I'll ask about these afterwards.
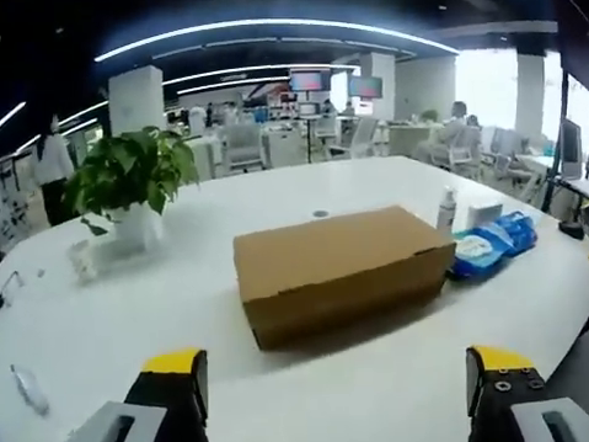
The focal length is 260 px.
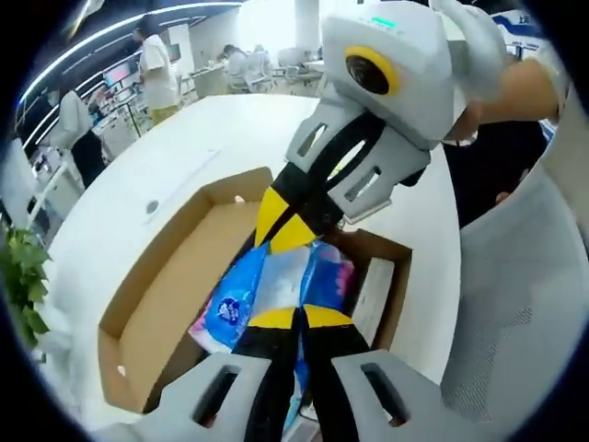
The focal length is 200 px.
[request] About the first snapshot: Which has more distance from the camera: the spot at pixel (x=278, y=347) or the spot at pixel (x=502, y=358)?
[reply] The spot at pixel (x=278, y=347).
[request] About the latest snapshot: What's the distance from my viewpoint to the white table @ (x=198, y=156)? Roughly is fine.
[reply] 44 cm.
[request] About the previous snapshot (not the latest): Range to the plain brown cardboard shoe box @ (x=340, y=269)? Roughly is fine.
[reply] 29 cm.
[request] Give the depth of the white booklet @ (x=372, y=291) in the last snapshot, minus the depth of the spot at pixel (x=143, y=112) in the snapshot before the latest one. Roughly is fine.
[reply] -418 cm.
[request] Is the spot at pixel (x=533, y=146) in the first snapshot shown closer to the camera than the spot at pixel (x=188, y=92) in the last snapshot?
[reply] Yes.
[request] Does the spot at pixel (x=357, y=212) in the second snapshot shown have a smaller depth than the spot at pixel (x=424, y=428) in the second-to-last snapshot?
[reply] Yes.
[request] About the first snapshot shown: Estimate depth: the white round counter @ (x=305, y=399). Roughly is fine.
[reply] 23 cm.
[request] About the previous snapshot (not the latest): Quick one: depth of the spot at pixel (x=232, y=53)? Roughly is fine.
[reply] 493 cm.
